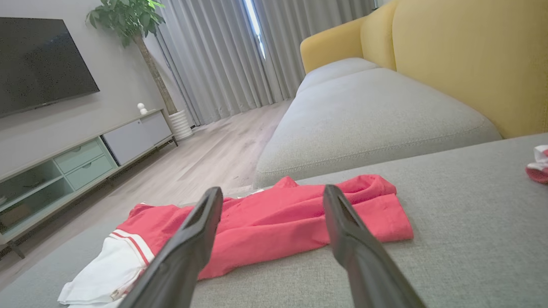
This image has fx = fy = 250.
Guess how far the surface at x=226, y=39 is from the lens. Answer: 137.6 in
Depth to the yellow backrest seen at x=477, y=48, please. Answer: 22.6 in
how much deeper in the frame is the surface at x=424, y=51 than the surface at x=427, y=248 Answer: 27.4 in
Which one is less deep in the scene, the surface at x=244, y=152 or the surface at x=529, y=199? Answer: the surface at x=529, y=199
